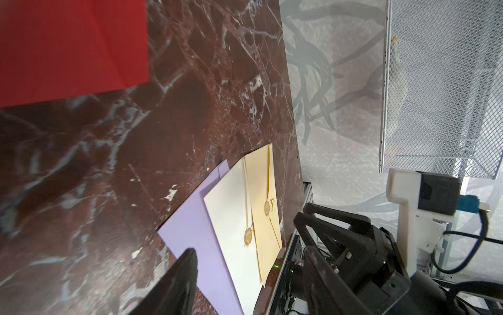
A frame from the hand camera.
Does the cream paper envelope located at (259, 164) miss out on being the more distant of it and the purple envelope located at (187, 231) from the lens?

no

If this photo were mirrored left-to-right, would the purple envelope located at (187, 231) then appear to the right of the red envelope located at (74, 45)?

no

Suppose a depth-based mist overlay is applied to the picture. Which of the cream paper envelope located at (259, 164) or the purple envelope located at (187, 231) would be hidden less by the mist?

the purple envelope

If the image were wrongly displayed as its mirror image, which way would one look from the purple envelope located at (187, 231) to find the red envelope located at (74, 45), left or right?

right

